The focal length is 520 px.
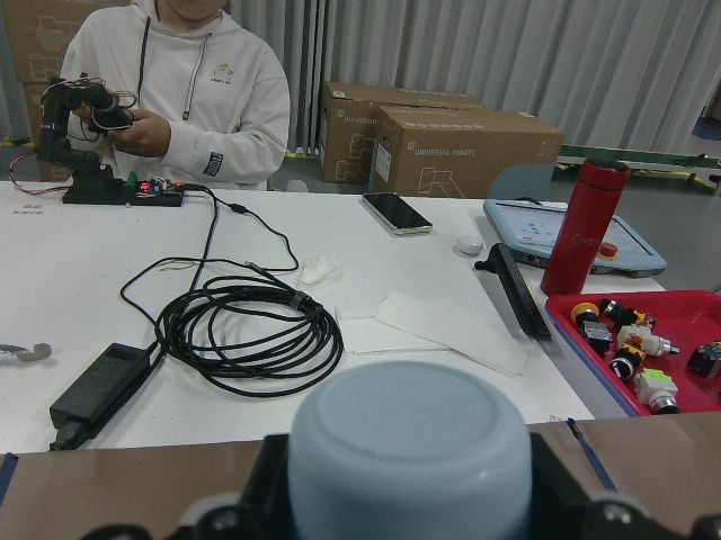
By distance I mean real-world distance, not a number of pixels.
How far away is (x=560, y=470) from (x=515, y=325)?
0.659m

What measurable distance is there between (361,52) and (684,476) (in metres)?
3.025

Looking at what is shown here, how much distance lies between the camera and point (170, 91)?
4.037 feet

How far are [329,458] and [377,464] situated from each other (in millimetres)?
11

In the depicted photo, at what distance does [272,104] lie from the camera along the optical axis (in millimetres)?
1319

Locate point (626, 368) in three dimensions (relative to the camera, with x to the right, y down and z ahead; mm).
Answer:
(326, 122, 646)

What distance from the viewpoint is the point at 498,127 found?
8.781 feet

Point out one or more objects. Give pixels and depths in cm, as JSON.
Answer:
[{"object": "pale cup", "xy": [411, 440], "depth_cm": 11.4}]

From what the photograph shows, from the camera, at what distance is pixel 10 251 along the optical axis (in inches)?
30.26

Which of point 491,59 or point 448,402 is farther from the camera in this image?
point 491,59

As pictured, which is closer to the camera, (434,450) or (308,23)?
(434,450)

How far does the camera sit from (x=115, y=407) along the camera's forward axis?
1.747 feet

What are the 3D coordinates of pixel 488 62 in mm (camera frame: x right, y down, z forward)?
(783, -1298, 3269)

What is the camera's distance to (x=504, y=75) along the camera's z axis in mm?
3334

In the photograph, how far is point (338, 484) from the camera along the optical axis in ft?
0.354

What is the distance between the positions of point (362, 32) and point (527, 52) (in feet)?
3.507

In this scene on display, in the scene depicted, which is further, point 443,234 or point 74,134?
point 74,134

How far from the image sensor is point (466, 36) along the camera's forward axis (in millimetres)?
3164
